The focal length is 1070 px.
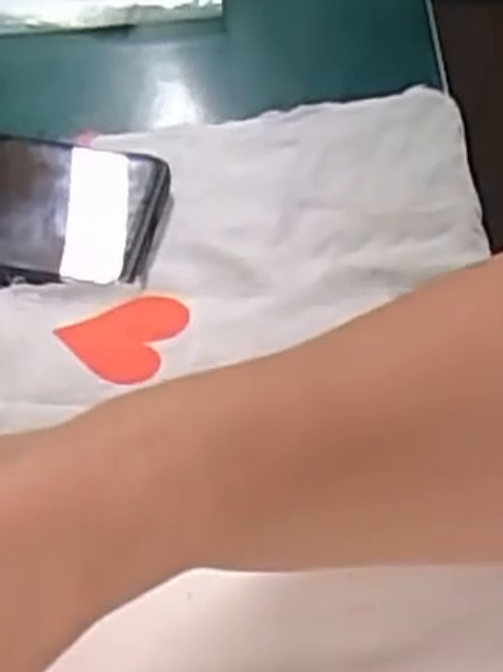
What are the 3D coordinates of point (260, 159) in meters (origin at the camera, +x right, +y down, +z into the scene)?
(0.003, -0.072, 0.465)

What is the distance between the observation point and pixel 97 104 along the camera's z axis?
49.6 centimetres

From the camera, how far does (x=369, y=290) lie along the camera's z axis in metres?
0.399

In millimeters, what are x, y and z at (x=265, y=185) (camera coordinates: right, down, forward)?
(5, -59, 449)

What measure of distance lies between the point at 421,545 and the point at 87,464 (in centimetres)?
9.9

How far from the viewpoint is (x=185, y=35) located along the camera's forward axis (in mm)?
527

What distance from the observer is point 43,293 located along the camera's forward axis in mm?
396

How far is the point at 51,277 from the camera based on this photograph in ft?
1.312

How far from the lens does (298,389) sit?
0.269 meters

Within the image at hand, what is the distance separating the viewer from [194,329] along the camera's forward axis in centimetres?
39.0

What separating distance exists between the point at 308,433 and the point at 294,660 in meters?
0.080

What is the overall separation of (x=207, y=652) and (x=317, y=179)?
0.219 meters

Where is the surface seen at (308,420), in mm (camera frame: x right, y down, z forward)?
(13, 21, 259)

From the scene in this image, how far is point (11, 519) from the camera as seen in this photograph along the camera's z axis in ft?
0.739

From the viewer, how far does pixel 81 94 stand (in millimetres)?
502
